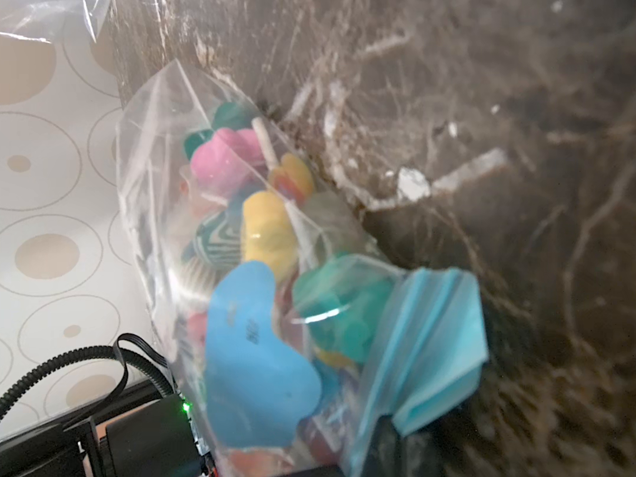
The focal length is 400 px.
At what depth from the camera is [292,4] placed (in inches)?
4.08

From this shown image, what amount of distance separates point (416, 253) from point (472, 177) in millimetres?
23

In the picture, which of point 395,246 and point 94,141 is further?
point 94,141

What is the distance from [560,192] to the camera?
50 millimetres

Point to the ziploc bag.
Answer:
(159,199)

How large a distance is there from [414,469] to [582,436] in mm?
32

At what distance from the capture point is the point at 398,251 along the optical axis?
0.289 ft

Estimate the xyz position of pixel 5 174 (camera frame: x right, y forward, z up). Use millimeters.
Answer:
(-320, 495, 66)

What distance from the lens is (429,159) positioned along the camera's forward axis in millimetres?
72

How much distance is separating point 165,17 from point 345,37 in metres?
0.166

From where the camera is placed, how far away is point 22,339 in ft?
1.925

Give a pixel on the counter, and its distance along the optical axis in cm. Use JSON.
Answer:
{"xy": [573, 132], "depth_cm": 4.7}

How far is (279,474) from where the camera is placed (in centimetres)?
11.1

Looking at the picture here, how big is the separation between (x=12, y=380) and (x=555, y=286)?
70.2 centimetres

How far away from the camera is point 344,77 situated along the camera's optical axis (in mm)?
91

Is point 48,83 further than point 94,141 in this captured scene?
No

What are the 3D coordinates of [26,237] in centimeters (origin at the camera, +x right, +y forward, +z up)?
(-32.0, 53.4, 0.5)

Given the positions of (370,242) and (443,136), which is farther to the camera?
(370,242)

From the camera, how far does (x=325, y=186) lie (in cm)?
10.8
